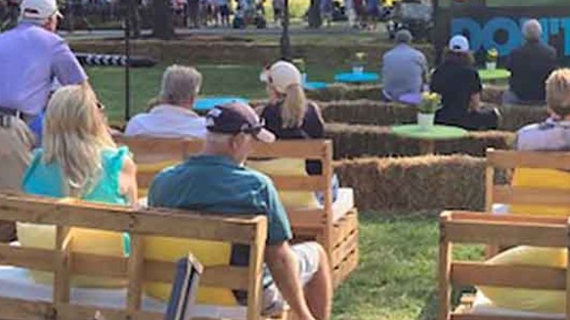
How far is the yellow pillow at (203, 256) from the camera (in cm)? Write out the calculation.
Edge pixels: (142, 255), (229, 261)
Real size ≈ 29.6 cm
Size in pixels = √((229 - 142)² + (261 - 255)²) = 87 px
Focal length ≈ 1110 px
Distance from the camera = focal length × real size / size in pixels = 1110 × 29.6 / 87 = 377.7 cm
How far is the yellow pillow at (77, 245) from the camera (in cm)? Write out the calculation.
Edge pixels: (19, 245), (128, 254)
Real size ≈ 39.1 cm
Size in pixels = √((128 - 19)² + (254 - 245)²) = 109 px
Distance from the camera = focal length × real size / size in pixels = 1110 × 39.1 / 109 = 398.2 cm
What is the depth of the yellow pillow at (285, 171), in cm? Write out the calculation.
Edge pixels: (247, 161), (321, 205)
Real size ≈ 45.5 cm
Size in pixels = √((321 - 247)² + (205 - 161)²) = 86 px
Distance from the camera = focal length × real size / size in pixels = 1110 × 45.5 / 86 = 587.3 cm
